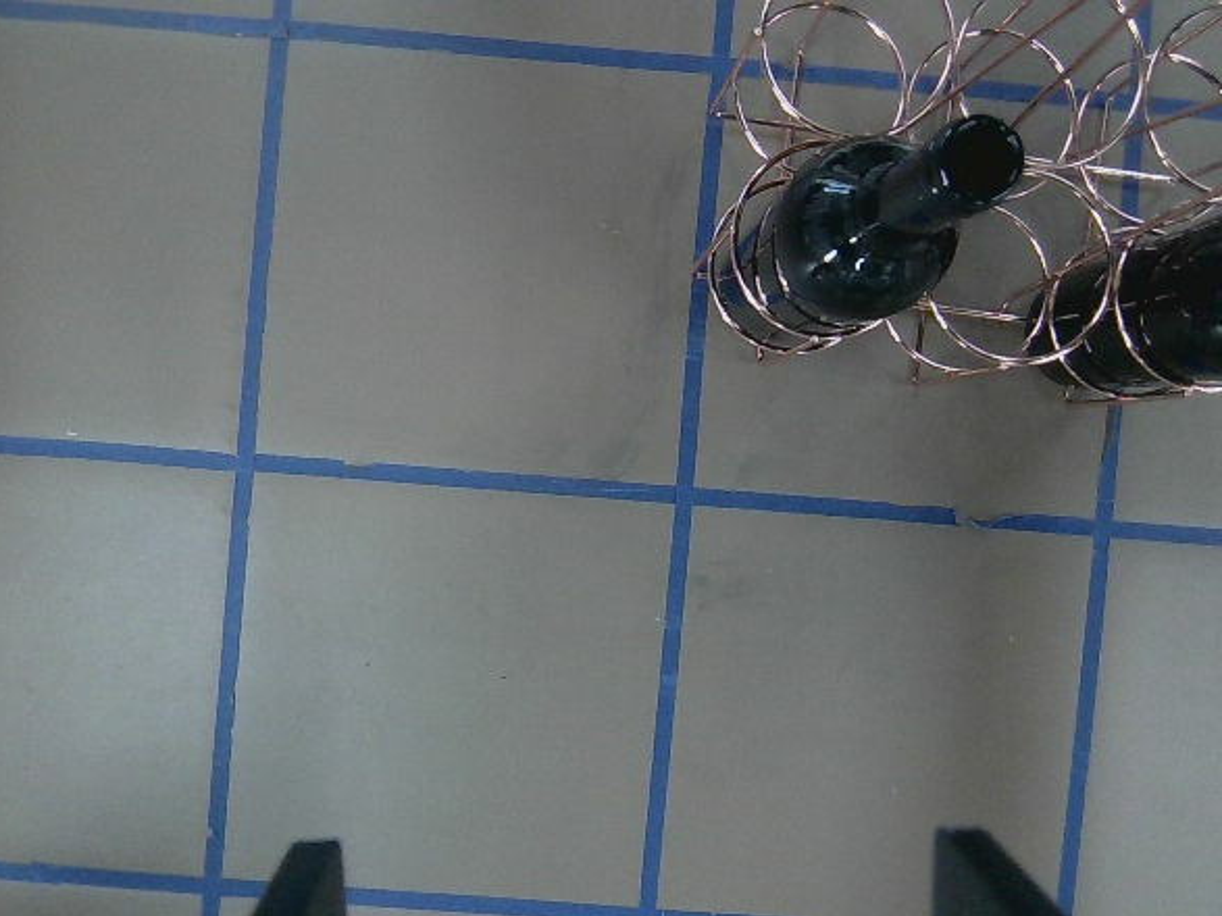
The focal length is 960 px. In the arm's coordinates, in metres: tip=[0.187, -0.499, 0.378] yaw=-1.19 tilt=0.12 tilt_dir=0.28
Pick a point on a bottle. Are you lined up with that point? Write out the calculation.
Bottle: pixel (854, 240)
Going straight down, the gripper lands at: (577, 622)
Error right in the image ~ 0.101 m
Error up in the image ~ 0.157 m
Image right, in the arm's axes = (cos(yaw), sin(yaw)) = (cos(-1.19), sin(-1.19)) = (0.372, -0.928)
Image up, in the arm's axes = (-sin(yaw), cos(yaw)) = (0.928, 0.372)
Move = error right * image right + error up * image up = 0.101 * (0.372, -0.928) + 0.157 * (0.928, 0.372) = (0.183, -0.035) m
Target = tip + move = (0.187, -0.499) + (0.183, -0.035) = (0.370, -0.534) m
Distance to move = sqrt(0.183**2 + (-0.035)**2) = 0.186 m
Lined up (within 0.02 m)? 0.186 >= 0.02, so no
